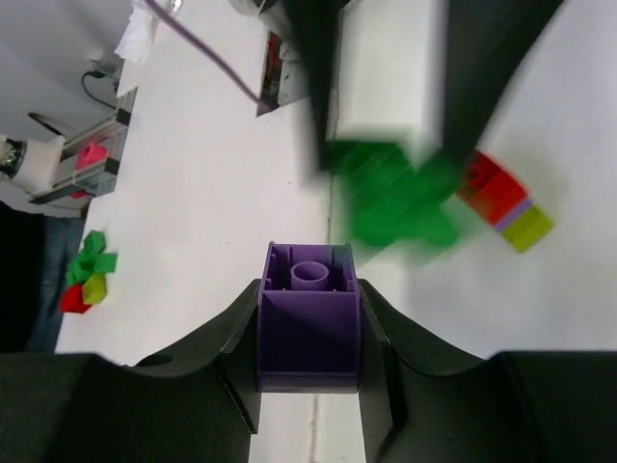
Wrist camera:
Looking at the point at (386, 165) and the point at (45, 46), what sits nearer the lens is the point at (386, 165).
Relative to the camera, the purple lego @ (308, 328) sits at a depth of 4.6 inches.
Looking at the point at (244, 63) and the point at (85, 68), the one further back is the point at (85, 68).
